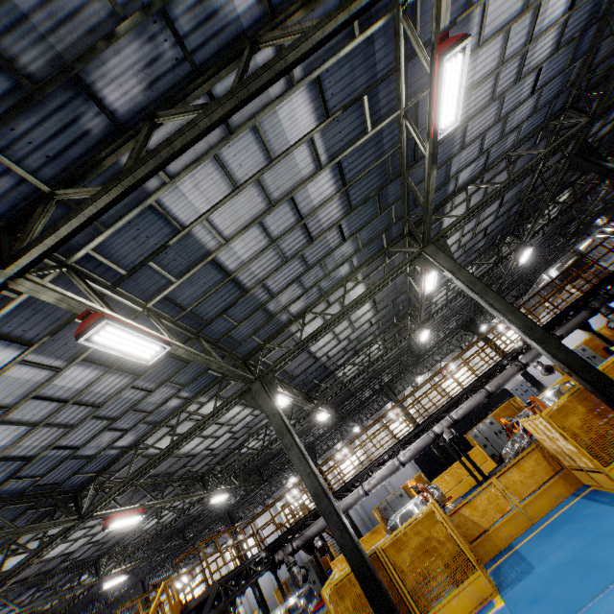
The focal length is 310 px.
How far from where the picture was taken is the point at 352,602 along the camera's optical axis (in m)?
8.37

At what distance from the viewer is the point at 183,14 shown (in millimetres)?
4145

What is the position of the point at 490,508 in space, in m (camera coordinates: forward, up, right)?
(9.84, -6.47, 5.89)

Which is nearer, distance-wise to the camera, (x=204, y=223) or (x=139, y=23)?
(x=139, y=23)

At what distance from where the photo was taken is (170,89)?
4625 mm

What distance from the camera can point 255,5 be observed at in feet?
14.7

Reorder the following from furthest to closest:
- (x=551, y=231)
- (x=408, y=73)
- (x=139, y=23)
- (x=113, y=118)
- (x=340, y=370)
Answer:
1. (x=551, y=231)
2. (x=340, y=370)
3. (x=408, y=73)
4. (x=113, y=118)
5. (x=139, y=23)

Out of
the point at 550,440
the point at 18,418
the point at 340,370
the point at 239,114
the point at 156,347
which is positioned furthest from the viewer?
the point at 340,370

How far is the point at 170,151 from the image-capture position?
13.5ft

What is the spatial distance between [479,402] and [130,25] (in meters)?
15.9

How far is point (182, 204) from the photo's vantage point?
5973 mm

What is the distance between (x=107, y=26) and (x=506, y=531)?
14.7 m

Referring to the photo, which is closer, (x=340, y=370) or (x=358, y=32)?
(x=358, y=32)

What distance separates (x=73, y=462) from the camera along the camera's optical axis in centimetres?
991

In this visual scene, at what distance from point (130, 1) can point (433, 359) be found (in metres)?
35.8

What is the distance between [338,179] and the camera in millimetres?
7773

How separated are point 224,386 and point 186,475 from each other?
322 inches

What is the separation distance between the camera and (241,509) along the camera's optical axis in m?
32.2

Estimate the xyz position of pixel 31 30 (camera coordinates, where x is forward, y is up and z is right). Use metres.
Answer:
(3.54, 3.19, -3.18)

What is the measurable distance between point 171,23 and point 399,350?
22349 millimetres

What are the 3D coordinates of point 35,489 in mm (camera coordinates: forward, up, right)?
(9766, -5814, -8652)

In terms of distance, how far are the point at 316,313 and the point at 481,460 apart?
53.9 feet

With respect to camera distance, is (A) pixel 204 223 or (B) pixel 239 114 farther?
(A) pixel 204 223
